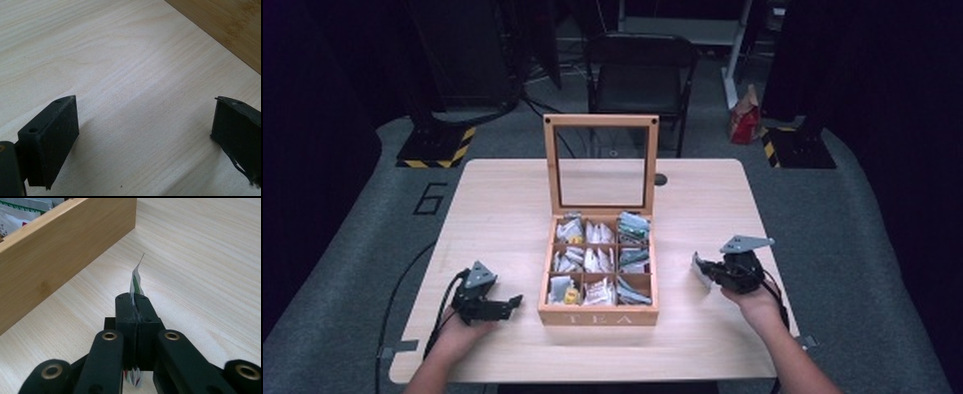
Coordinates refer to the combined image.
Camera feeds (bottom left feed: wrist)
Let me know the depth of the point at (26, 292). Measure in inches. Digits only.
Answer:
6.1
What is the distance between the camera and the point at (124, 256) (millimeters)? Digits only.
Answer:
217
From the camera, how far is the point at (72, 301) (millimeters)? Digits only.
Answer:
182
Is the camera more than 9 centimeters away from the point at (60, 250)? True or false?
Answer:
True.
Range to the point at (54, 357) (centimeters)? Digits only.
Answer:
15.2
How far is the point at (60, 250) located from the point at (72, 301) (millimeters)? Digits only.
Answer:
53
